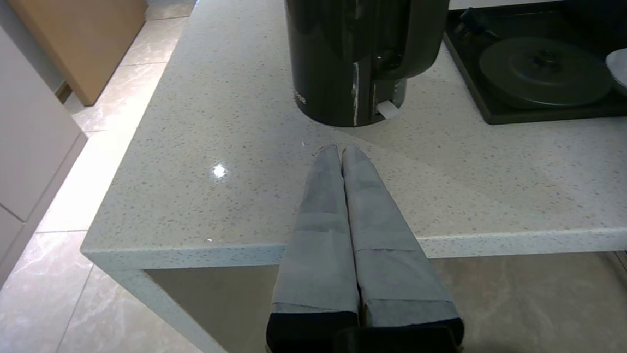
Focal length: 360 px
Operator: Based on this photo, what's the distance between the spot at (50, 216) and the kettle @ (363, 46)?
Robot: 184.0 cm
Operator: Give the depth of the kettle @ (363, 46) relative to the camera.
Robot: 31.9 cm
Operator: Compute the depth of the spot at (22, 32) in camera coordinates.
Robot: 179.2 cm
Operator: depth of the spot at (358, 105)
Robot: 37.7 cm
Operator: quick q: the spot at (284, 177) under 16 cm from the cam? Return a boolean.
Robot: False
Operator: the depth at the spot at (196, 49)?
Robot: 55.1 cm
